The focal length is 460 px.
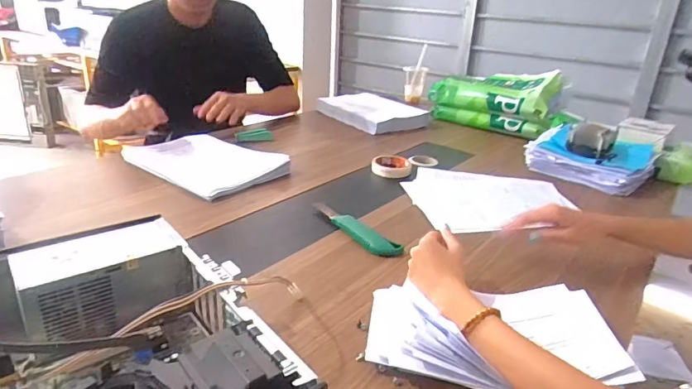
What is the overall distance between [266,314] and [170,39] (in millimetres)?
1171

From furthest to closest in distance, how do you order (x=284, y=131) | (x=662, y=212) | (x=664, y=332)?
(x=664, y=332) → (x=284, y=131) → (x=662, y=212)

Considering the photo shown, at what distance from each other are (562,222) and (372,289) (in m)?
0.298

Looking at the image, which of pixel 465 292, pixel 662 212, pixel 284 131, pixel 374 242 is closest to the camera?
pixel 465 292

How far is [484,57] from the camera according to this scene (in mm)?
2679

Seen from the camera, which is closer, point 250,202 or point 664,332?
point 250,202

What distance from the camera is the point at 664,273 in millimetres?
1903

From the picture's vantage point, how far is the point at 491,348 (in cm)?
47.2

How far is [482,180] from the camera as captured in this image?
3.525ft

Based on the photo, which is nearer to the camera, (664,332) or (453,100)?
(453,100)

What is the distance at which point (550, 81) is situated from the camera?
1.536 metres

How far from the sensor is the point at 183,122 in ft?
4.962

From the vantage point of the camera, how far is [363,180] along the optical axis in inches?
42.89

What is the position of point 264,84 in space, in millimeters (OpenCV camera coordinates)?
(-276, -372, 1569)

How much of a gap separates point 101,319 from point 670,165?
142.4 centimetres

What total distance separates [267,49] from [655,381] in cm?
181.7

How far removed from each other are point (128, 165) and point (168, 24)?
0.623 m

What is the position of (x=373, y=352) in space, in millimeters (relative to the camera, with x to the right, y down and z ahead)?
(29, 167, 487)

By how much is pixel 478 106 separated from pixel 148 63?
106.1cm

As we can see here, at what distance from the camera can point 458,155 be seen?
1237mm

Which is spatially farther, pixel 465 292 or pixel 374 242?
pixel 374 242

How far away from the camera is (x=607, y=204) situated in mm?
1089

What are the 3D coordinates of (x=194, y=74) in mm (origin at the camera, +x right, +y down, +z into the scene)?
(-493, -391, 1502)
